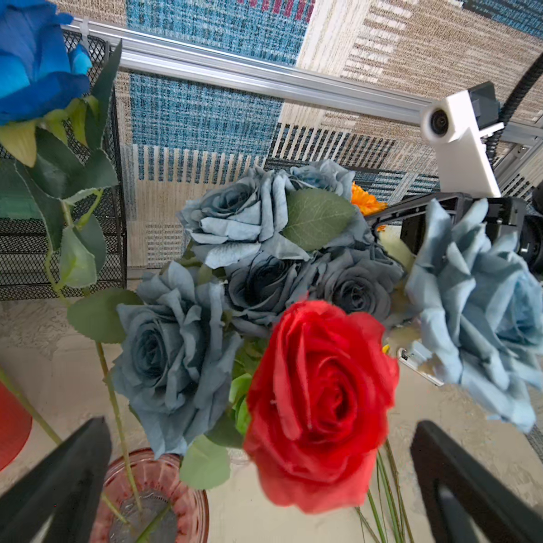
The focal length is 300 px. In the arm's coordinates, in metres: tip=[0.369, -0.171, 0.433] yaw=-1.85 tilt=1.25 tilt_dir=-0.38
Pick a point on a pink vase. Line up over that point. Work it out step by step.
Pink vase: at (183, 526)
Going straight down, the gripper lands at: (249, 461)
Offset right in the image ~ -0.009 m
Offset up in the image ~ -0.001 m
Image right, in the arm's axes = (cos(yaw), sin(yaw)) = (cos(-1.85), sin(-1.85)) = (-0.276, -0.961)
Image up, in the arm's axes = (-sin(yaw), cos(yaw)) = (0.961, -0.276)
Move = offset right * image right + offset up * image up = -0.009 * (-0.276, -0.961) + (-0.001) * (0.961, -0.276) = (0.002, 0.009) m
Target = tip + move = (0.369, -0.171) + (0.002, 0.009) = (0.371, -0.162) m
Distance to move = sqrt(0.002**2 + 0.009**2) = 0.009 m
Lined up already (within 0.02 m)? 0.009 < 0.02, so yes
